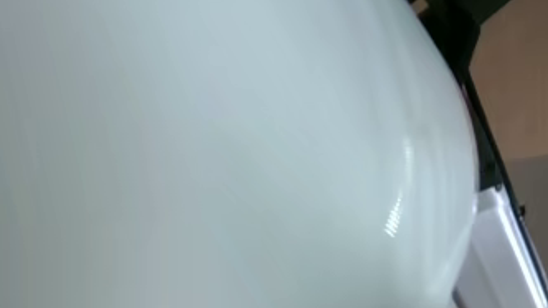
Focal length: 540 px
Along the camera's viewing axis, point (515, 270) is 12 in out.
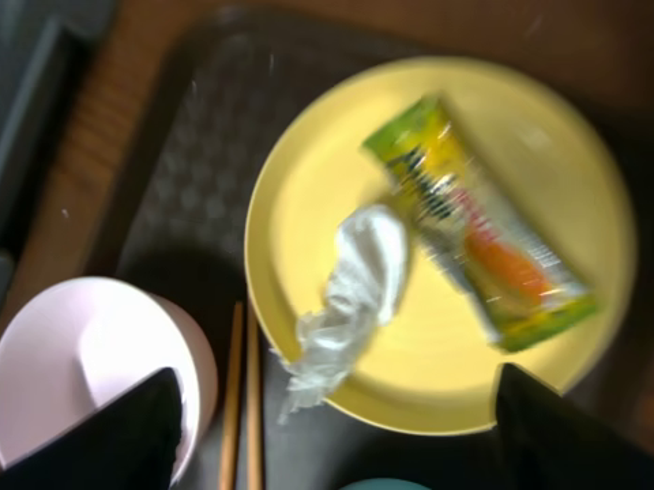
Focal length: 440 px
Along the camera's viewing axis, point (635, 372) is 8 in out.
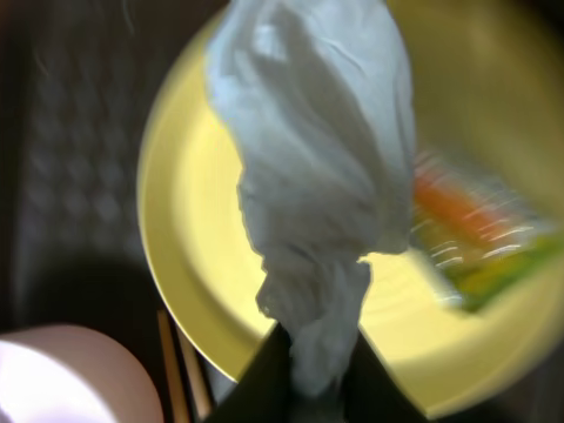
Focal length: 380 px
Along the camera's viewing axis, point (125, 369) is 7 in out.
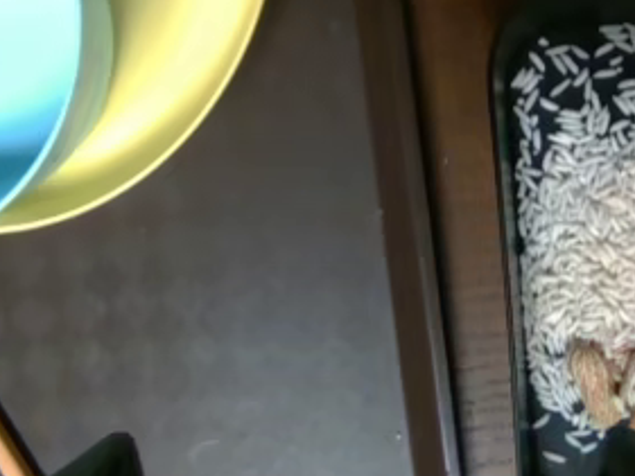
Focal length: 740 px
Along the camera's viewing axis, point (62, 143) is 8 in out.
